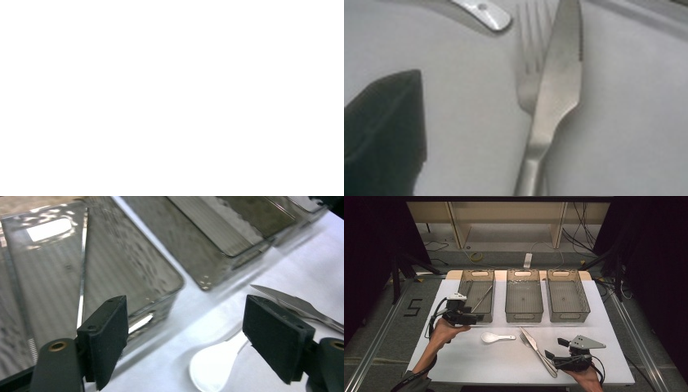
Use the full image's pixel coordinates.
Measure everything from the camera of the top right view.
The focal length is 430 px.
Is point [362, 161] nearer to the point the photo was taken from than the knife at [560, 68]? Yes.
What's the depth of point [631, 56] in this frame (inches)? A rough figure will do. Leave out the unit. 9
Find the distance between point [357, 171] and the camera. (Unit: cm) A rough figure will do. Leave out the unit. 7
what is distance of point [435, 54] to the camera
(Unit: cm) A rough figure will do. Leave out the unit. 26
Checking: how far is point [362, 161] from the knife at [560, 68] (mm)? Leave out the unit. 155
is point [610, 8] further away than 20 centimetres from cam Yes.
